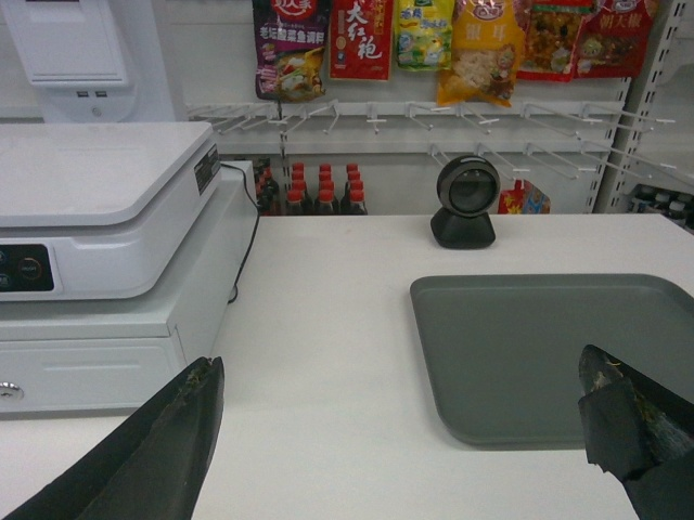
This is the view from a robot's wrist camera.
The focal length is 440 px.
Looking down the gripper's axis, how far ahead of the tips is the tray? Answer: 31 cm
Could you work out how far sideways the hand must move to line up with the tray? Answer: 16 cm to the right
